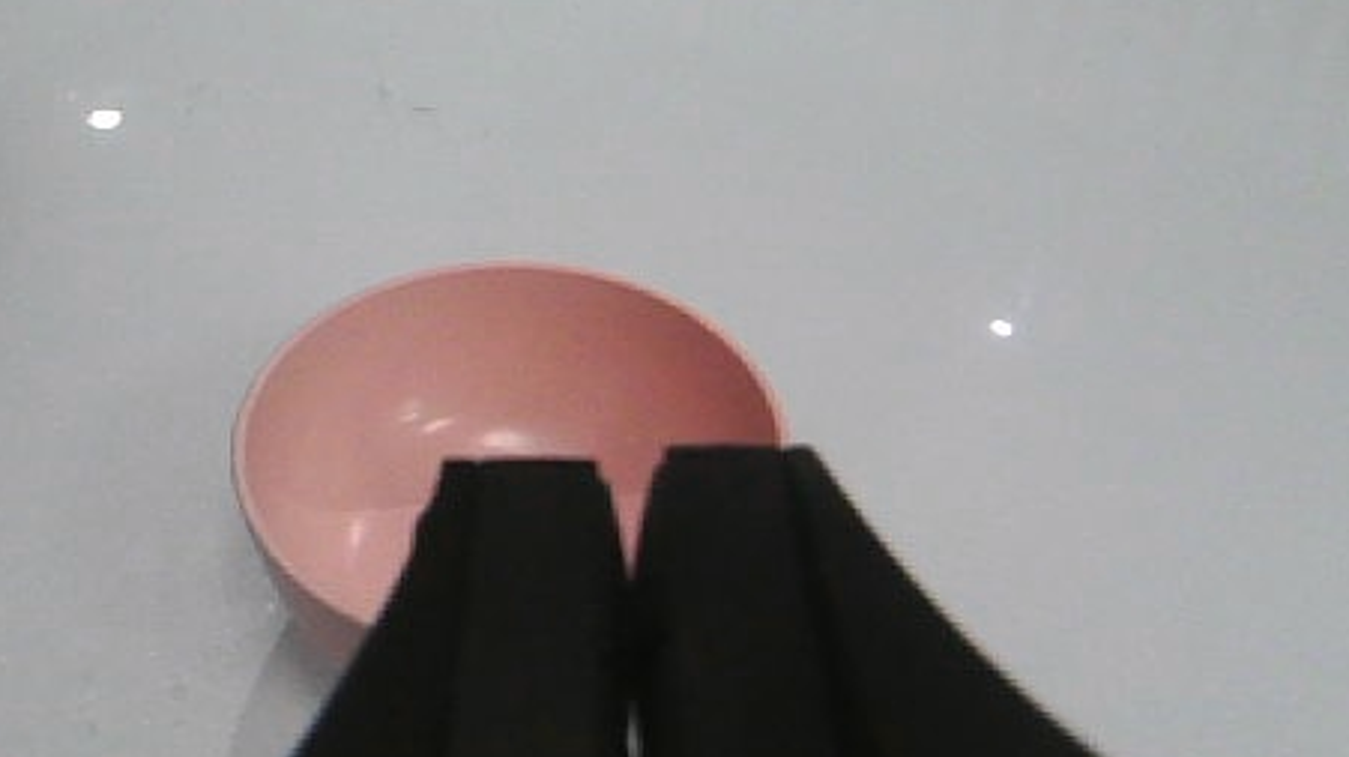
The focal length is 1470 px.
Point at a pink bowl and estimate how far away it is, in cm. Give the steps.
Location: (506, 360)
Endpoints: (237, 490), (739, 353)
Size in pixels = sqrt((739 - 237)^2 + (490 - 353)^2) = 520 px
True size ≈ 13.6 cm
Distance from the camera = focal length * true size / size in pixels = 1470 * 13.6 / 520 = 38.4 cm
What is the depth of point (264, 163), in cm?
55.9
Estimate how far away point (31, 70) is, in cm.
60.4
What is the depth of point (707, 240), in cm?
53.8
